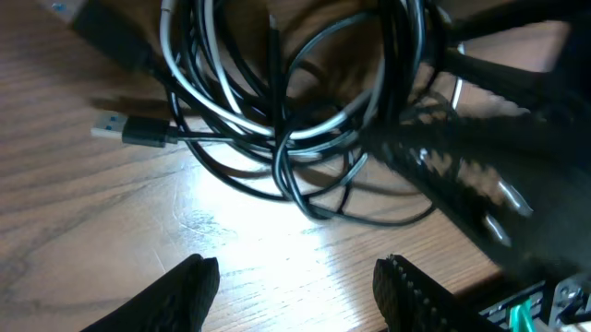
- depth excess of the point at x=263, y=72 over the point at x=438, y=136: 6.0 cm
- the point at x=32, y=190 z-depth: 14.3 cm
- the point at x=336, y=80 camera distance: 16.7 cm
- estimated depth of the point at x=308, y=88: 16.3 cm
